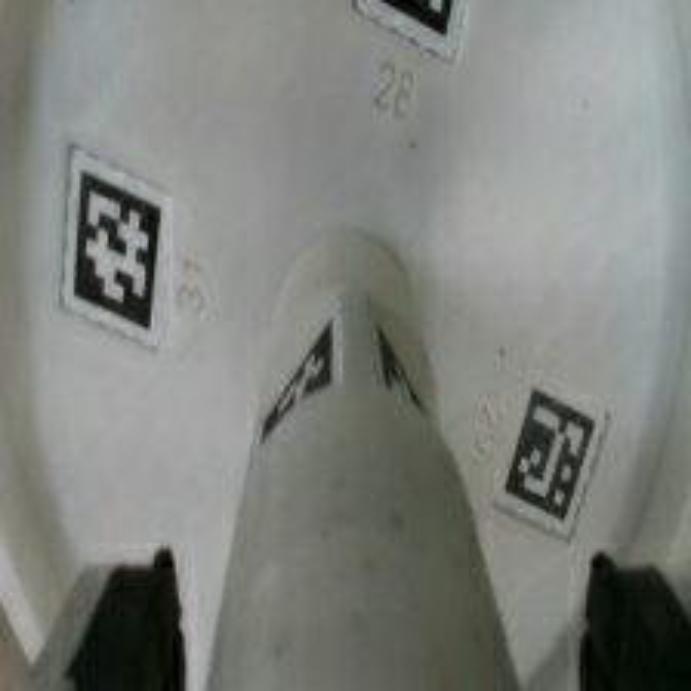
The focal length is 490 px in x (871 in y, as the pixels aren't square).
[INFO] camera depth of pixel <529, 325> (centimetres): 13.3
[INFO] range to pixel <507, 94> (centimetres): 12.0
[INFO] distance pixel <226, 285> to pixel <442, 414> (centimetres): 6.3
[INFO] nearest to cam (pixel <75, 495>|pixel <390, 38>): pixel <390, 38>
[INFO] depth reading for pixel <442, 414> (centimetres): 13.8
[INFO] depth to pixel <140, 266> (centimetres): 12.6
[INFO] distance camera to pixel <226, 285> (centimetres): 12.8
